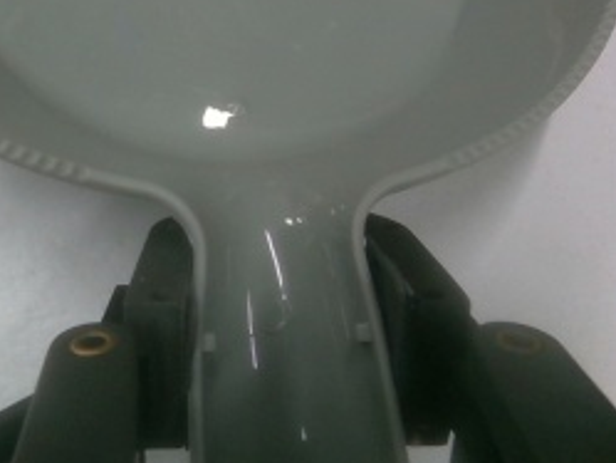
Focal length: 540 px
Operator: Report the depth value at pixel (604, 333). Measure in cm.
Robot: approximately 13.5 centimeters
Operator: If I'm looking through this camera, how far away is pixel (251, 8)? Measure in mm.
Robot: approximately 125 millimeters
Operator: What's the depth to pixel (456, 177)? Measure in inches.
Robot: approximately 5.1 inches
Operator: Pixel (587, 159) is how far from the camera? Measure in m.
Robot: approximately 0.147 meters
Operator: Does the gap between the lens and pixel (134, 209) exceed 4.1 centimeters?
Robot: yep
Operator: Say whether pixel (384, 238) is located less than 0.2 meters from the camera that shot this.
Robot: yep
